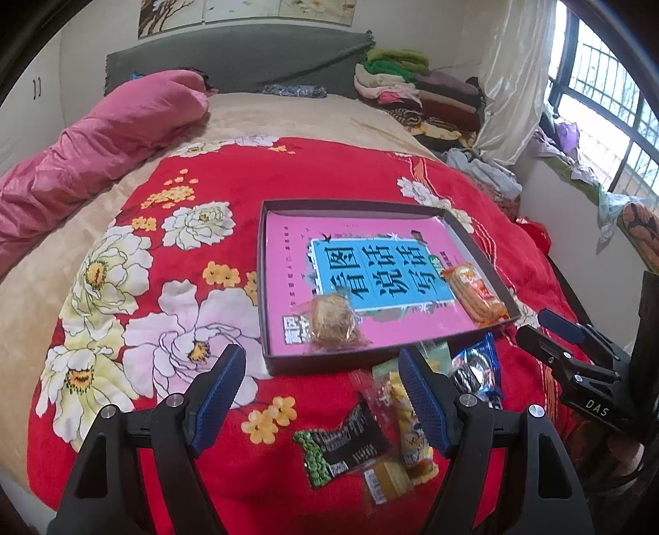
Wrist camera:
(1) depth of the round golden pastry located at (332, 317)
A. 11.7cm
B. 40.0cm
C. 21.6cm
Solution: C
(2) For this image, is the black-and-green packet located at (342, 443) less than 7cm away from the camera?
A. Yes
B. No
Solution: B
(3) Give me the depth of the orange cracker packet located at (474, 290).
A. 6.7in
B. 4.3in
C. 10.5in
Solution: C
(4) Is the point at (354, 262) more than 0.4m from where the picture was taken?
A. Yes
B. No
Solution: B
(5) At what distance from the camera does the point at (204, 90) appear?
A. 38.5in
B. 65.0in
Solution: A
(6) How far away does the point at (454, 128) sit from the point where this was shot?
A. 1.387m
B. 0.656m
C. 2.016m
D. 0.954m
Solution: A
